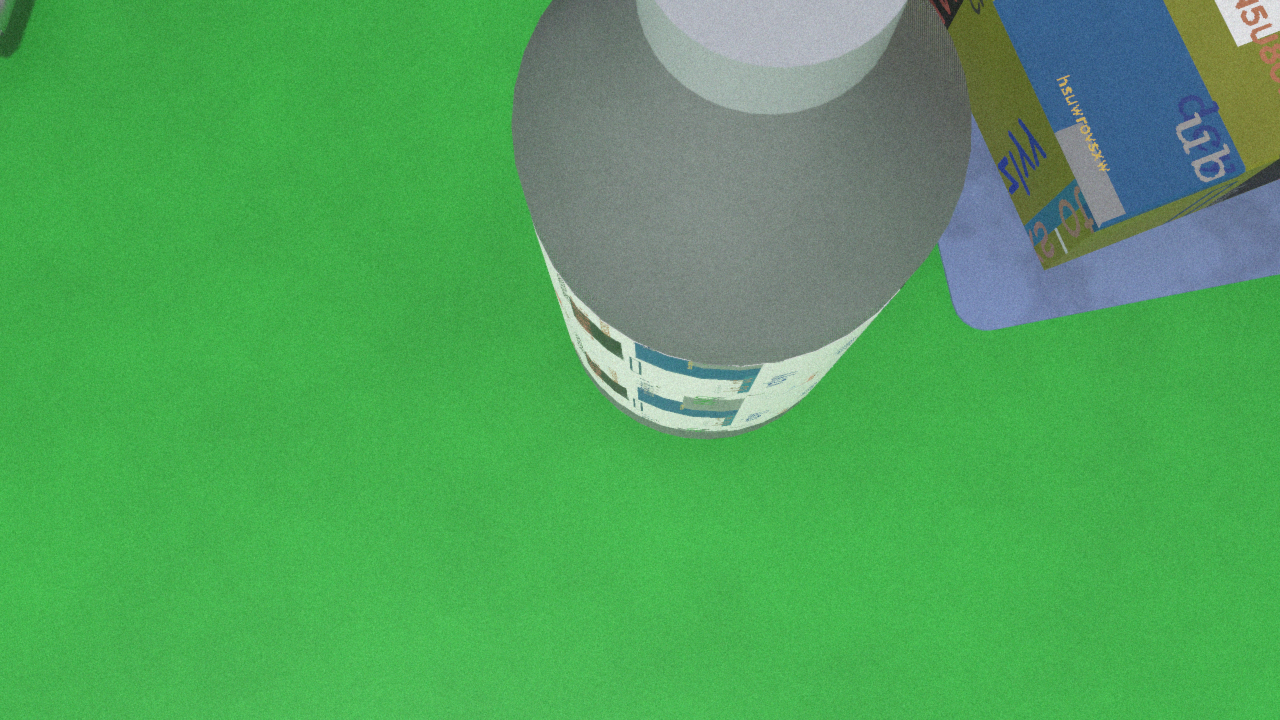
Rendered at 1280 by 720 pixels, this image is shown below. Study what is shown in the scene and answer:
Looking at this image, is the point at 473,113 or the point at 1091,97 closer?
the point at 1091,97

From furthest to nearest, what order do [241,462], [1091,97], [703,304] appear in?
[241,462] → [1091,97] → [703,304]

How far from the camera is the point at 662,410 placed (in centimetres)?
25.7

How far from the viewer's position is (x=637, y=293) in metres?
0.172

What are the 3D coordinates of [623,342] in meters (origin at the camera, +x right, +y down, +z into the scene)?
(-0.003, -0.003, 0.200)

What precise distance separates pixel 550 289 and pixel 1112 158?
13.1cm

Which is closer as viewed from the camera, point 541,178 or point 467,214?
point 541,178

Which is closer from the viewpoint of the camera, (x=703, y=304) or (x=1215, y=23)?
(x=703, y=304)

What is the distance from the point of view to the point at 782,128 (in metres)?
0.146

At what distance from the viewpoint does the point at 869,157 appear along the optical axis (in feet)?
0.510

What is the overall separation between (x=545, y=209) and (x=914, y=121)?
52 millimetres

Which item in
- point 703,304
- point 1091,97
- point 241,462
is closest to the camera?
point 703,304

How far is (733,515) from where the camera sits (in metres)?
0.294

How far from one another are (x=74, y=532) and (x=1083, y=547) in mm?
238

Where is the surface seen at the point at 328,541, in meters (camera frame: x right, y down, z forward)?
(-0.073, 0.043, 0.293)

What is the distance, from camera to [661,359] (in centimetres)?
19.8

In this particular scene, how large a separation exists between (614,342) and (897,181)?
0.201ft

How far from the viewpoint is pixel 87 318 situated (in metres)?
0.303

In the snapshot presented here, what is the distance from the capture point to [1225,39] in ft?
0.888

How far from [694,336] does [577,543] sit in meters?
0.129

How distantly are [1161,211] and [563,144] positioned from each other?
0.550 ft

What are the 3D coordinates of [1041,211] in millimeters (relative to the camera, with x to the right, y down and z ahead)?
(93, -35, 290)

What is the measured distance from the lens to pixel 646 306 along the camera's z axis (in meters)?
0.173
